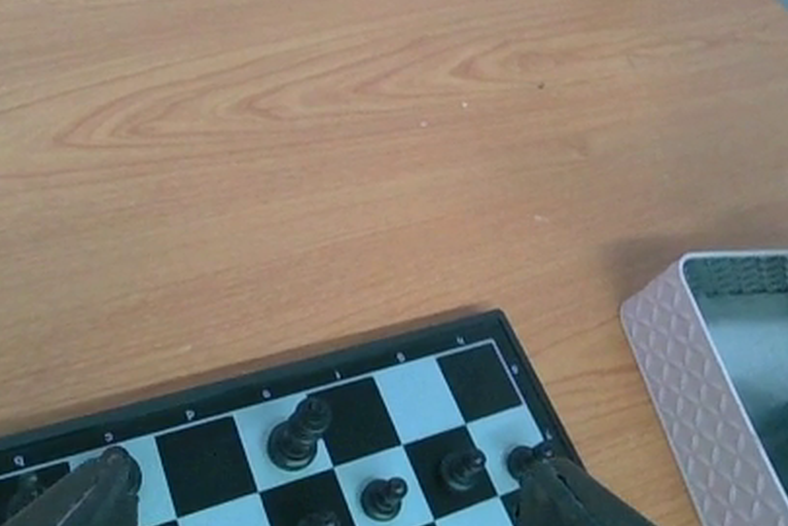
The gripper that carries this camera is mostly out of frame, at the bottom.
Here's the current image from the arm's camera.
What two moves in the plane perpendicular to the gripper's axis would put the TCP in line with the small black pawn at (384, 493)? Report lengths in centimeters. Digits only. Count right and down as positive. (+2.1, +13.6)
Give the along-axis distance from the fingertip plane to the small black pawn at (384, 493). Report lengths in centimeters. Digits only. 14.6
